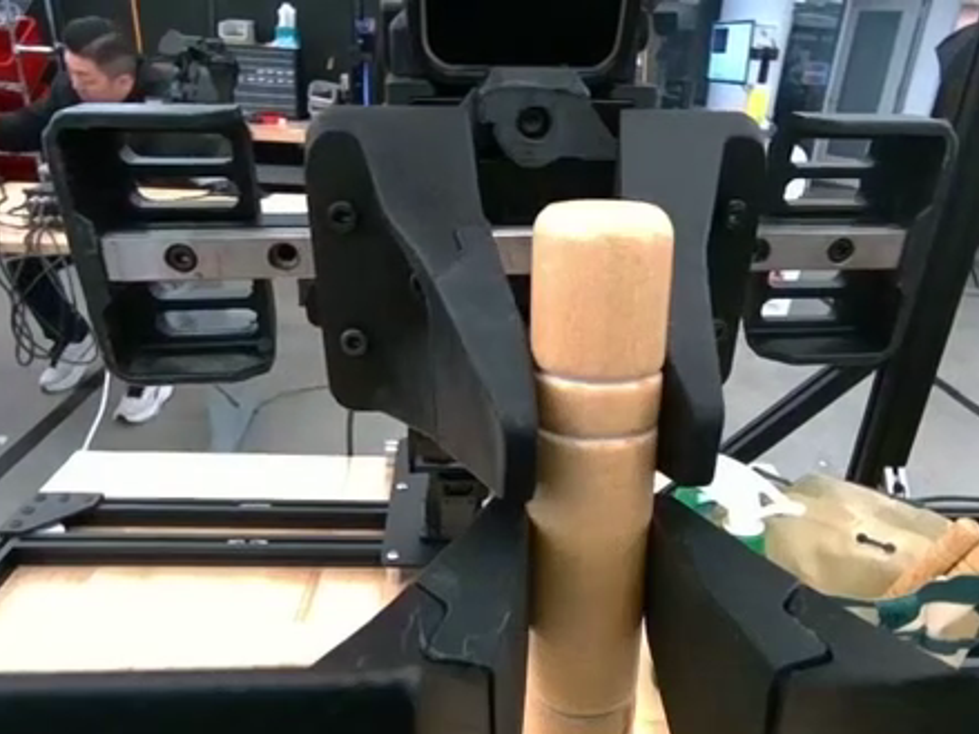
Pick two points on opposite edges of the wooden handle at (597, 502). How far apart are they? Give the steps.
Physical span ≈ 1.6 cm
Endpoints: (532, 499), (652, 505)
Apparent span = sqrt((652 - 532)^2 + (505 - 499)^2) = 120 px
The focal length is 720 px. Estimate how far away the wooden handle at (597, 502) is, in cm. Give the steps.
Distance from the camera = focal length * physical span / apparent span = 720 * 1.6 / 120 = 9.6 cm
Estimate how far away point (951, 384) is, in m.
3.28
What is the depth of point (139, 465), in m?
0.72
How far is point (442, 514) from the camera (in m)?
0.61
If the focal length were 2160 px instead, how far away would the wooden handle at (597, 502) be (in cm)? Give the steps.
Distance from the camera = focal length * physical span / apparent span = 2160 * 1.6 / 120 = 28.8 cm
